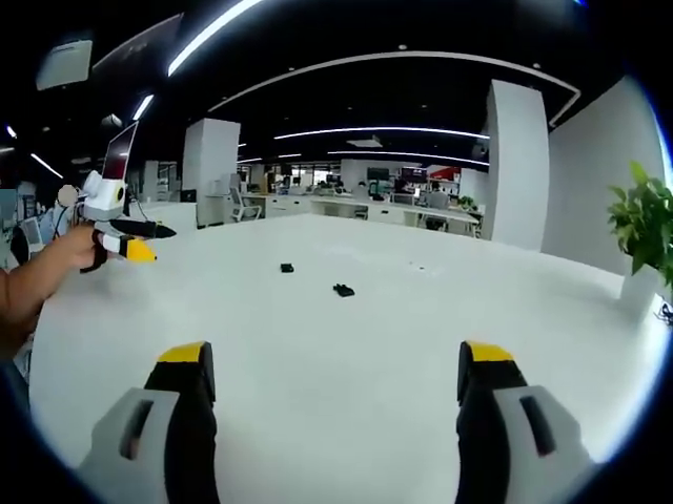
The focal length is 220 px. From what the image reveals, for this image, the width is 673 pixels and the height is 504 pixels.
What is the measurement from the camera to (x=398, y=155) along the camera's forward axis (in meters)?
5.106

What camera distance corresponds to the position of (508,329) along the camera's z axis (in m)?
0.217

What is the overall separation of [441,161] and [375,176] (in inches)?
70.78

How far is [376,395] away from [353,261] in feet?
0.997

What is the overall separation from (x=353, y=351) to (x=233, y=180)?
4.139 metres

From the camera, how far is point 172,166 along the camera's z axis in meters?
4.265

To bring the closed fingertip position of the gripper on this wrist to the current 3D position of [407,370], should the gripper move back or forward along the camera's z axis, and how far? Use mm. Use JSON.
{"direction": "forward", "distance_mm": 44}

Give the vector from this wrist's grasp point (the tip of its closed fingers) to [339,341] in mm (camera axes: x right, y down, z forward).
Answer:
(-8, 35, 81)

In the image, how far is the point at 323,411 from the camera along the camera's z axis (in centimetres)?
13.1

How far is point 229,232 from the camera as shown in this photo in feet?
2.112

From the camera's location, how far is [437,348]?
197 millimetres

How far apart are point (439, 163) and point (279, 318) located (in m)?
5.894

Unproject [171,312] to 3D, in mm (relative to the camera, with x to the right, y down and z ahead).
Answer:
(-203, 76, 212)

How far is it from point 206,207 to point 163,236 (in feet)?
14.743

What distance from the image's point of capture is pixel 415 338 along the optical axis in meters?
0.214

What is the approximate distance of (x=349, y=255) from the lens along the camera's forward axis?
1.543 feet

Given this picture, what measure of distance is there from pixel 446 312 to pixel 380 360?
0.135m

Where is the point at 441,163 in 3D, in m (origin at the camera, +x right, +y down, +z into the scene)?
(2.701, -2.252, 4.907)

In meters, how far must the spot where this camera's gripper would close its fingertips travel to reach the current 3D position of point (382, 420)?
0.071

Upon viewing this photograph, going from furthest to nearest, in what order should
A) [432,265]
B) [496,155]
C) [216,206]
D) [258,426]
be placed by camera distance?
[216,206] > [496,155] > [432,265] > [258,426]

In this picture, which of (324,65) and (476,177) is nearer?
(324,65)

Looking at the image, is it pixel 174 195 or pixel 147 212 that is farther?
pixel 174 195

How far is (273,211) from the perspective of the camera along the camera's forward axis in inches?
122.79

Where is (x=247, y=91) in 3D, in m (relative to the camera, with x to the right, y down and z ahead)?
(-1.559, -2.823, 2.944)

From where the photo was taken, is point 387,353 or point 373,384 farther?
point 387,353

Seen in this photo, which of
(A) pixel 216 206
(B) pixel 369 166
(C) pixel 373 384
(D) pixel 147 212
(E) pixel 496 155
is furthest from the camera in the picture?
(B) pixel 369 166

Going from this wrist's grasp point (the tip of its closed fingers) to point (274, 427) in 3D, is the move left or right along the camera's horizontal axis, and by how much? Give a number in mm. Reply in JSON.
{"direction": "left", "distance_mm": 52}
